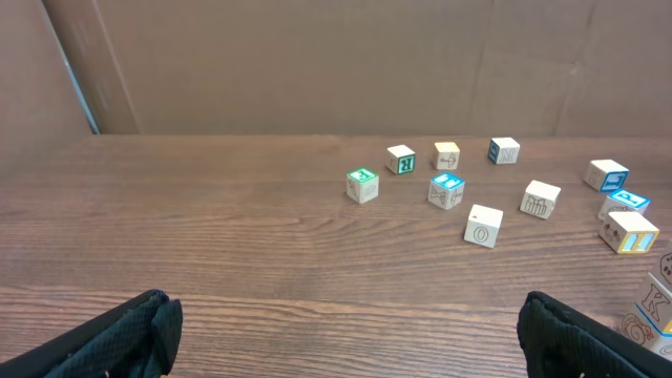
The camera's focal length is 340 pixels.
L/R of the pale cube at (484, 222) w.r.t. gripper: Right.
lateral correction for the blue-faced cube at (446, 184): Right.
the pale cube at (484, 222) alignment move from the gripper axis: Right: 5.8 inches; down: 4.2 inches.
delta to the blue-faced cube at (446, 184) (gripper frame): Right: 5.1 inches; down: 3.9 inches; forward: 11.6 inches.
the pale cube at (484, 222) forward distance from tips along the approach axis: 8.8 inches.
